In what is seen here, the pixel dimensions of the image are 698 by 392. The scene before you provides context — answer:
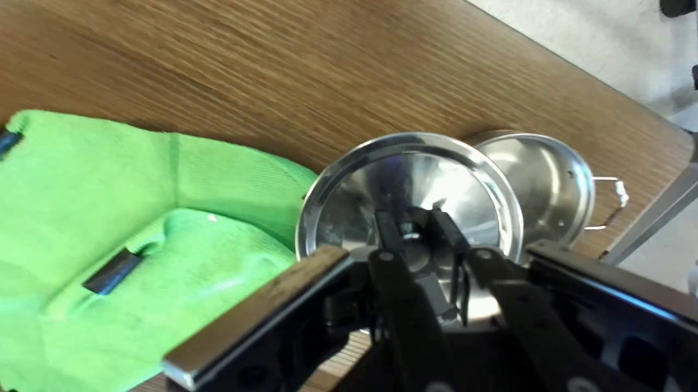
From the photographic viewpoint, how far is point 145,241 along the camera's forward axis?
0.269 metres

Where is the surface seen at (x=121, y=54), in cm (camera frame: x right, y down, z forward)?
(-13.2, -8.3, 23.2)

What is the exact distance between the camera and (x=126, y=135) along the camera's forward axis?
0.816 ft

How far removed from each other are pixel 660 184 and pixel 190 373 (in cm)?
31.9

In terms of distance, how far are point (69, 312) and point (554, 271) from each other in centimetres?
31.8

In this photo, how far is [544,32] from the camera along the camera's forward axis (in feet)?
2.963

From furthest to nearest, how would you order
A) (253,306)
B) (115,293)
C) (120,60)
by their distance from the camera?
(115,293)
(120,60)
(253,306)

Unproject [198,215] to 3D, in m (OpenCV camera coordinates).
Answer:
(-0.100, 0.012, 0.266)

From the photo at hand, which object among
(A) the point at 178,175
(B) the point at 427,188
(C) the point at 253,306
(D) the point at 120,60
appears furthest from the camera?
(A) the point at 178,175

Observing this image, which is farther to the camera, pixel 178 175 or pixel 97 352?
pixel 97 352

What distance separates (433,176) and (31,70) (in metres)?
0.241

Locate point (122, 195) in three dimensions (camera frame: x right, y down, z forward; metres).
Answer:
(-0.149, -0.001, 0.264)

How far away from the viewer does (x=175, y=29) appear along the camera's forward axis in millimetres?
227

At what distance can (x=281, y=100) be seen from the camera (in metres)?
0.246

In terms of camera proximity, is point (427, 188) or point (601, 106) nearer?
point (427, 188)

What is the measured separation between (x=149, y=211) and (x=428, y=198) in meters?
0.193

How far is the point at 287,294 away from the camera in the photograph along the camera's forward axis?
0.105 meters

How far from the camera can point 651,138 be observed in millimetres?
262

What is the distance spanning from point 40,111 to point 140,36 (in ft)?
0.264

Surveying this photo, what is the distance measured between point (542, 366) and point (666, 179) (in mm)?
274

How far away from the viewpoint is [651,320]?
95mm

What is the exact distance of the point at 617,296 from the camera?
102 mm

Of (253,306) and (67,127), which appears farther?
(67,127)
